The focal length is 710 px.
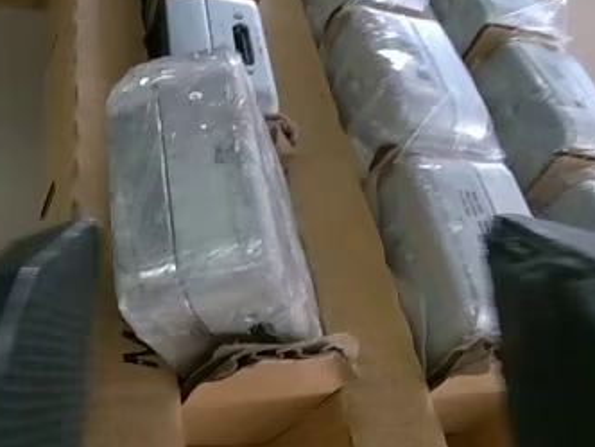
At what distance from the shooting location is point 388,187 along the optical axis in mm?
150

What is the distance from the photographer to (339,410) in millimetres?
120

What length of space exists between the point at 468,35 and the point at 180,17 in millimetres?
91

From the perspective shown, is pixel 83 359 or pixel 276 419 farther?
pixel 276 419

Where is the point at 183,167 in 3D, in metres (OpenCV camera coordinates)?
(-0.018, -0.009, 0.109)

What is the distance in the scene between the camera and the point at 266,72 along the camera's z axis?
0.150 meters

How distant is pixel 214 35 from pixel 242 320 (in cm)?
7.2

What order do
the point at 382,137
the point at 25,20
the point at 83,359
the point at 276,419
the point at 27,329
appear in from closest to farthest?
the point at 27,329
the point at 83,359
the point at 276,419
the point at 382,137
the point at 25,20

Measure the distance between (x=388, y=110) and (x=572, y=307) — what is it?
8.8 cm

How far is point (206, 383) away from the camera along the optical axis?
11.0 cm

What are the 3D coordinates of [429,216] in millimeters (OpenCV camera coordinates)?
(25, -2, 140)

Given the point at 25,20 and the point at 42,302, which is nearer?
the point at 42,302

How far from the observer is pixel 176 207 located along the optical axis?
0.104 m

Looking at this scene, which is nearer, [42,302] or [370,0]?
[42,302]

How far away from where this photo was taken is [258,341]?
0.110 metres

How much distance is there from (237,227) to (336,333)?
3.5 cm

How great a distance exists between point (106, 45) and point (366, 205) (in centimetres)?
6.7

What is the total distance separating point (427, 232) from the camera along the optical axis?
5.46 inches

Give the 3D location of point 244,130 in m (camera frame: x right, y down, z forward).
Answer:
(-0.009, -0.015, 0.115)

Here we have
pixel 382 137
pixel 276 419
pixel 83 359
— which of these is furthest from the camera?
pixel 382 137

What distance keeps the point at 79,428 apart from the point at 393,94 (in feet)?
0.326

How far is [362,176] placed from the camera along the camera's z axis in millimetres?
157

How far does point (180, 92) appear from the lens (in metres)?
0.118
